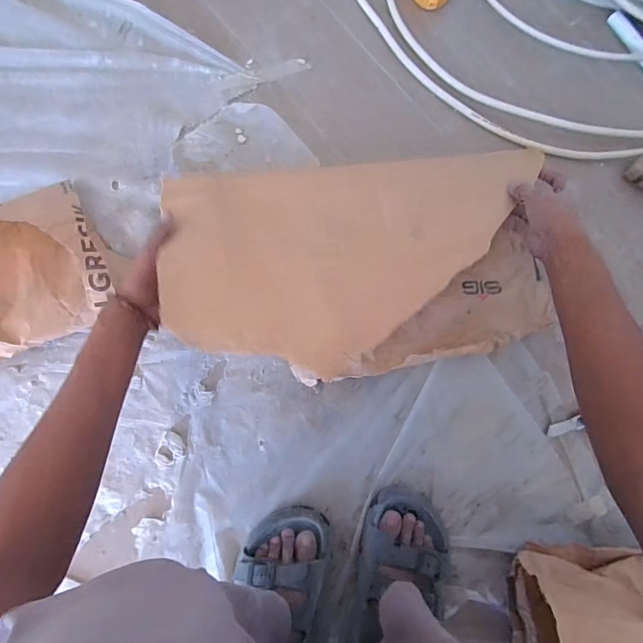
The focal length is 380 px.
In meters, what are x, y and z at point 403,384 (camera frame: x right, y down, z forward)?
(0.118, 0.090, 0.547)

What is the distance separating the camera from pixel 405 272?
1.485 feet

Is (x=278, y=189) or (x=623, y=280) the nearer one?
(x=278, y=189)

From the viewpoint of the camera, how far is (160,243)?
439 mm

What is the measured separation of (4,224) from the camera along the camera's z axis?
1.627ft

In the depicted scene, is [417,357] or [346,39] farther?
[346,39]

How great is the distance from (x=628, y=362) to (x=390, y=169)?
35.1cm

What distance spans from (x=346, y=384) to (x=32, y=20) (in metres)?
0.728

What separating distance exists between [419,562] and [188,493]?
12.28 inches

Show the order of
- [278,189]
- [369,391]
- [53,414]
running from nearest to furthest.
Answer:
[53,414], [278,189], [369,391]

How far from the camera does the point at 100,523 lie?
51.3cm

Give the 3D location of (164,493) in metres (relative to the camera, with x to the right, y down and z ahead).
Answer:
(-0.210, 0.230, 0.516)

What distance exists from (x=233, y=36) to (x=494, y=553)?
2.812 ft

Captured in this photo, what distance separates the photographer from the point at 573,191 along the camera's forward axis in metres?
0.584

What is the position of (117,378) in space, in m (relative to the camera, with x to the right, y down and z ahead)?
(-0.215, 0.060, 0.402)

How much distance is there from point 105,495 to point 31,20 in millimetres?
711

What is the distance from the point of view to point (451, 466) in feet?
1.729

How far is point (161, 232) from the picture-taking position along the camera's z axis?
0.442 meters

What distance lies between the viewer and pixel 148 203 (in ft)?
1.825

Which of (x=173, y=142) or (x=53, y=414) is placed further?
(x=173, y=142)

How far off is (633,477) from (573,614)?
20.8cm

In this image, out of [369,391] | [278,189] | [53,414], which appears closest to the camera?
[53,414]

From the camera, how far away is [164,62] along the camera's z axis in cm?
57.6
